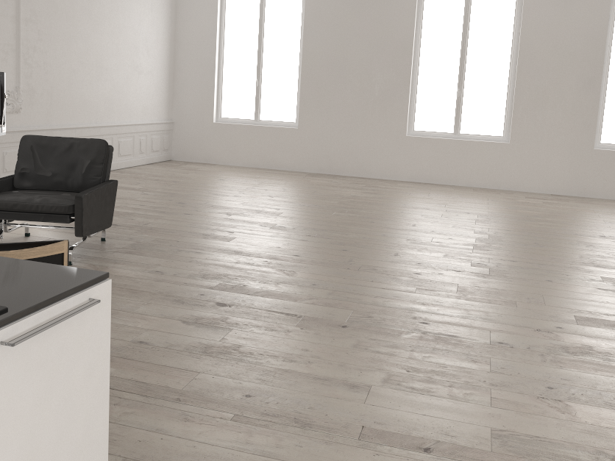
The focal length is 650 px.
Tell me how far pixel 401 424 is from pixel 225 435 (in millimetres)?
804

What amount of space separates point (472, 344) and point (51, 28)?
7633 mm

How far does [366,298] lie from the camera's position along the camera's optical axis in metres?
4.88

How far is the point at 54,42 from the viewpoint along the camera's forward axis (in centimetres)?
907

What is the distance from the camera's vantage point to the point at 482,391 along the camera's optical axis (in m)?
3.45

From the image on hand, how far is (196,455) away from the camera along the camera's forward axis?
8.82ft

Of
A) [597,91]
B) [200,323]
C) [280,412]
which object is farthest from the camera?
[597,91]

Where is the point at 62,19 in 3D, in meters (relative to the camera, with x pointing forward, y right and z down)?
(9.18, -3.58, -3.07)

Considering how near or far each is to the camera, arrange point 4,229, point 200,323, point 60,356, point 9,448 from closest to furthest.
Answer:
point 9,448 → point 60,356 → point 200,323 → point 4,229

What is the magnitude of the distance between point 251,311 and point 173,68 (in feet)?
30.7

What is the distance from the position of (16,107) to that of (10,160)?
0.71 metres

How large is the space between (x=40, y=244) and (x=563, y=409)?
260cm

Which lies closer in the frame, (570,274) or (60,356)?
(60,356)

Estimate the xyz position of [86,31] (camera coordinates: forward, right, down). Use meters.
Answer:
(9.77, -3.43, -3.08)

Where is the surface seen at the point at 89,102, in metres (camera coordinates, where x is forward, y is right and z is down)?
(10.10, -3.46, -2.03)

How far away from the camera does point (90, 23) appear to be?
986cm

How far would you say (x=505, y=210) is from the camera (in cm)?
924

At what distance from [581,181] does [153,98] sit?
25.6ft

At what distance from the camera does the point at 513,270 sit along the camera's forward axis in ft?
19.6

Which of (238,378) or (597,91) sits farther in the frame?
(597,91)

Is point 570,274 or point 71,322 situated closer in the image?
point 71,322

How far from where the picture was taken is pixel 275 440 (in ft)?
9.33

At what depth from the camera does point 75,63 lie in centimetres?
962
